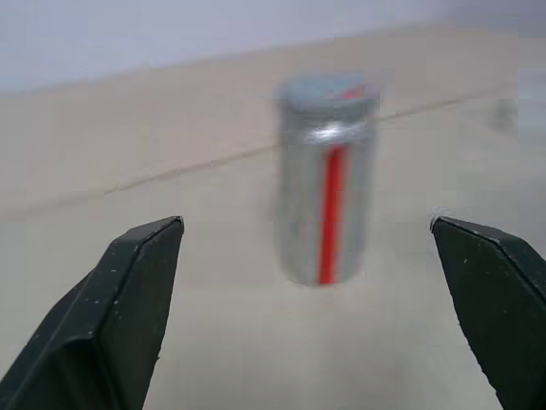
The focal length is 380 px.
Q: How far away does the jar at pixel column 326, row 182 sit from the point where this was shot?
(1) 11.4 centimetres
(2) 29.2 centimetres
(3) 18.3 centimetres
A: 3
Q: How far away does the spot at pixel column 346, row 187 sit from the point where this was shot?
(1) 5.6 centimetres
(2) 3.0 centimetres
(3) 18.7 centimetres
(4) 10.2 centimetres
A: 3
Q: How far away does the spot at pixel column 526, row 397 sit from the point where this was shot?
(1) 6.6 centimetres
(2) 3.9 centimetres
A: 1
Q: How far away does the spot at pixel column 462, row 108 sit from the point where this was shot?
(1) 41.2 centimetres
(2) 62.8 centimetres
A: 1
